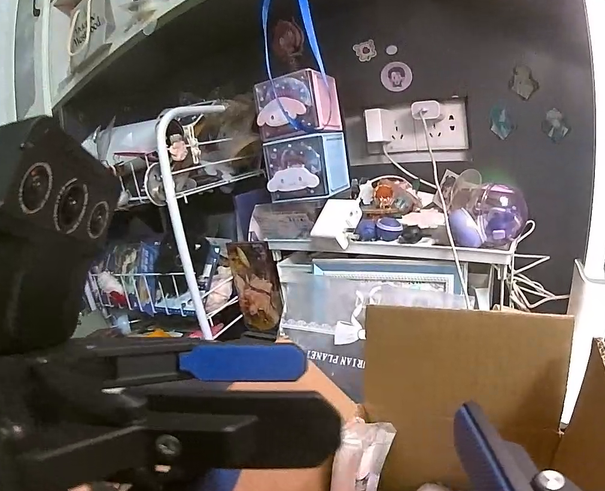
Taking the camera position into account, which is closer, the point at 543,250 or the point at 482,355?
the point at 482,355

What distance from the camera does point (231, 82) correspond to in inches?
24.58

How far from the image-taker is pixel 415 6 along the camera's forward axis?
0.46 meters

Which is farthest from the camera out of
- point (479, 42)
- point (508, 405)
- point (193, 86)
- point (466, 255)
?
point (193, 86)

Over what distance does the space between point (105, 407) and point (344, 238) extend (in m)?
0.39

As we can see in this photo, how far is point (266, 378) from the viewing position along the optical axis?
16.4 centimetres

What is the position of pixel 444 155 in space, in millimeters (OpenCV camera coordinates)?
(215, -148, 534)

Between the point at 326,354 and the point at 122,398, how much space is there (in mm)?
350

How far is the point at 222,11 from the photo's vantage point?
0.44 meters

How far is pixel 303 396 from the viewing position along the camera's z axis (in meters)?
0.08

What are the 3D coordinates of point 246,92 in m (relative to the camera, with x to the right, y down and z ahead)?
(-0.103, -0.268, 0.598)

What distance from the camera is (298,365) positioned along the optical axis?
0.551 ft

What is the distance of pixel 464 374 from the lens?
190 mm

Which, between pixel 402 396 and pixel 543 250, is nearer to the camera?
pixel 402 396

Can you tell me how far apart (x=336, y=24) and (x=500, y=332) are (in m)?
0.55

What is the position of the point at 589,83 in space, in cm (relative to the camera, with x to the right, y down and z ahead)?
(38.4, -25.6, 36.4)

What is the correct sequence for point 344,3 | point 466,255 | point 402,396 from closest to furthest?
point 402,396 < point 466,255 < point 344,3

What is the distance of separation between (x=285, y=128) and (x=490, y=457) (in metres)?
0.47

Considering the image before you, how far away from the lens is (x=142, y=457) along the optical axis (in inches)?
2.45

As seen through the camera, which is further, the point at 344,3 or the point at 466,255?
the point at 344,3

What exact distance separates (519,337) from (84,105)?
2.839ft

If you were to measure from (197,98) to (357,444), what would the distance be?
65.6 cm

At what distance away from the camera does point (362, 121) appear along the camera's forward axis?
56.9 cm
